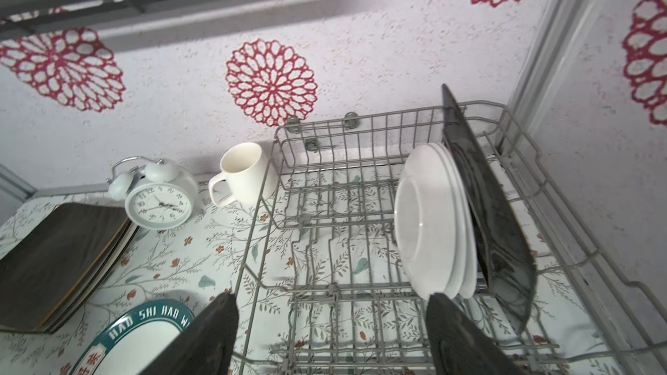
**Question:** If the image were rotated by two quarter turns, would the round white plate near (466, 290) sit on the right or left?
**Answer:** left

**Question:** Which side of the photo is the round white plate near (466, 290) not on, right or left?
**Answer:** left

